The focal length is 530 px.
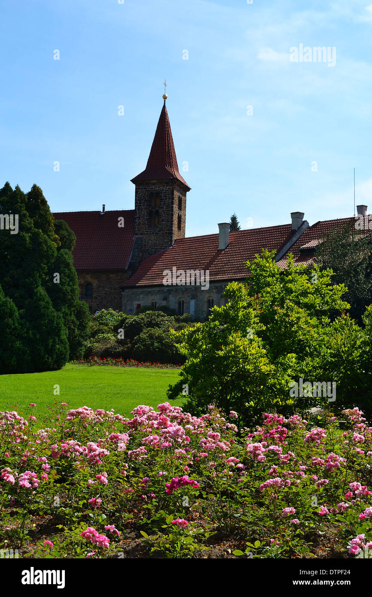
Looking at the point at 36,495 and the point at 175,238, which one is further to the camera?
the point at 175,238

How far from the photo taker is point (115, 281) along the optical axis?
42000mm

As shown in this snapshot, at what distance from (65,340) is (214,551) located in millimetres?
19295

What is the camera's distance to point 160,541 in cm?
445

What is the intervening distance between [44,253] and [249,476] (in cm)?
1990

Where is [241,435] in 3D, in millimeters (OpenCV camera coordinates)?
(880, 2165, 8344)

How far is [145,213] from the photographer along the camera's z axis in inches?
1699

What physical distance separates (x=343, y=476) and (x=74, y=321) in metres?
21.2

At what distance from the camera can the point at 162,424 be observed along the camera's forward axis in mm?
6848

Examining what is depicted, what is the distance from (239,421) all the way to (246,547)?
14.2ft

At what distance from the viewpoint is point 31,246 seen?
23875 millimetres

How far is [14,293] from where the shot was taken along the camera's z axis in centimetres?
2309

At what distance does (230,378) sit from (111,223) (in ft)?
125

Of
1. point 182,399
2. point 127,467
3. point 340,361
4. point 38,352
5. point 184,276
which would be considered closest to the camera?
point 127,467

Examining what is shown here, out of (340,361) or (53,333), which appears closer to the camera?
(340,361)

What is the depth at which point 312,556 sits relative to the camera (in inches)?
180

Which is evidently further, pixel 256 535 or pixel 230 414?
pixel 230 414

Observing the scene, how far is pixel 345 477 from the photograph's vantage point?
5957 millimetres

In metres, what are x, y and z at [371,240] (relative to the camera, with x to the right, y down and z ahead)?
(9.65, -3.00, 27.39)

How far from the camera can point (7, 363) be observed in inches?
842

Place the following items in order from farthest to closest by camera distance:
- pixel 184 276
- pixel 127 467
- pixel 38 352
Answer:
1. pixel 184 276
2. pixel 38 352
3. pixel 127 467

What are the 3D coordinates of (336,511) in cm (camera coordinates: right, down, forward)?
(157, 222, 551)

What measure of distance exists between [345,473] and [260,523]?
1.83m
